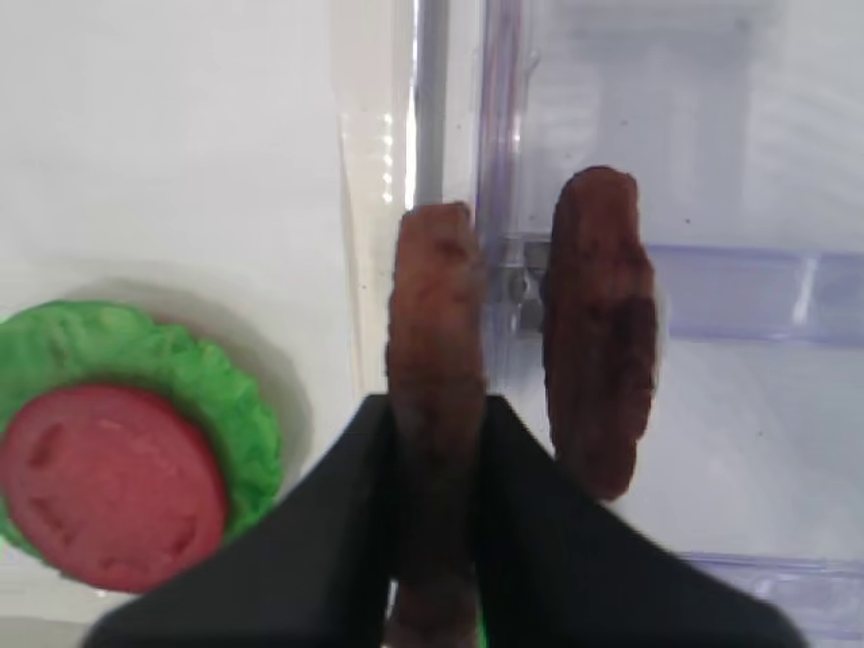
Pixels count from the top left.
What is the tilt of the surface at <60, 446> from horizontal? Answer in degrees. approx. 2°
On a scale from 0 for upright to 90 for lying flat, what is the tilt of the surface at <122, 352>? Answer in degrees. approx. 85°
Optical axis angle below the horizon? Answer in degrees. approx. 71°
